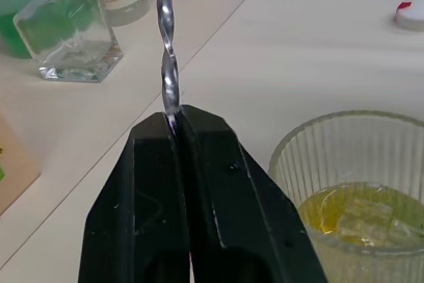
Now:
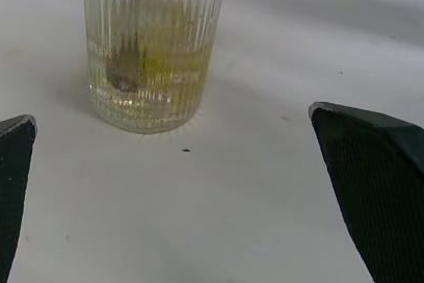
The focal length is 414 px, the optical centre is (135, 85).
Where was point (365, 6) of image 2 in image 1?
out of view
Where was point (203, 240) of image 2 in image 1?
out of view
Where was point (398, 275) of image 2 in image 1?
on the gripper
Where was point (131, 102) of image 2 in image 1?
out of view
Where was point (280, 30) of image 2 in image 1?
out of view
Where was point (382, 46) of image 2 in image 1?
out of view
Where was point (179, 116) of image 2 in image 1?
out of view
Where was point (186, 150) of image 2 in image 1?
out of view
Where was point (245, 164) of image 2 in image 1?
out of view
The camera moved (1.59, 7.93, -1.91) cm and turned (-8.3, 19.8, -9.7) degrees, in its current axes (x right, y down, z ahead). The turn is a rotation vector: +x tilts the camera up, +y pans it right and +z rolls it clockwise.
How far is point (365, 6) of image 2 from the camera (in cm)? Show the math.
Match in image 1: out of view, so can't triangulate
Depth ≈ 31.9 cm
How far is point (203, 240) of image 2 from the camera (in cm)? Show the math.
Match in image 1: out of view, so can't triangulate
Depth ≈ 17.8 cm
